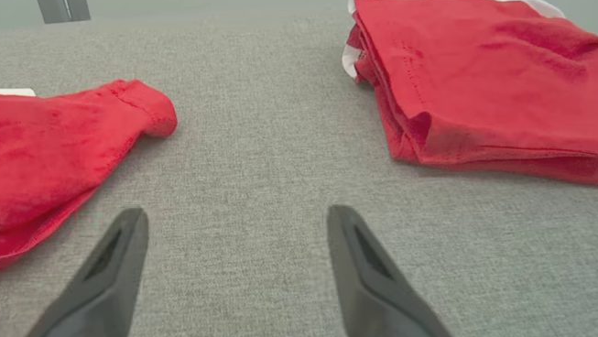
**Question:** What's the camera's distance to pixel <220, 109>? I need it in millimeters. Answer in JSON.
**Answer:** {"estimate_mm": 267}

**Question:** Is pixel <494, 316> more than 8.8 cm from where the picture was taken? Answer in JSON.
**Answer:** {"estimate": true}

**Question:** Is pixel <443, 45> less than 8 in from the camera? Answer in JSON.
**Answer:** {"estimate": false}

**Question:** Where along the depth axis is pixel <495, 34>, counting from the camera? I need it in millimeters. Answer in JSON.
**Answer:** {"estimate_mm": 273}

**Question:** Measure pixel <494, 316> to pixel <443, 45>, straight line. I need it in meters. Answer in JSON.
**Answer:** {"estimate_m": 0.150}

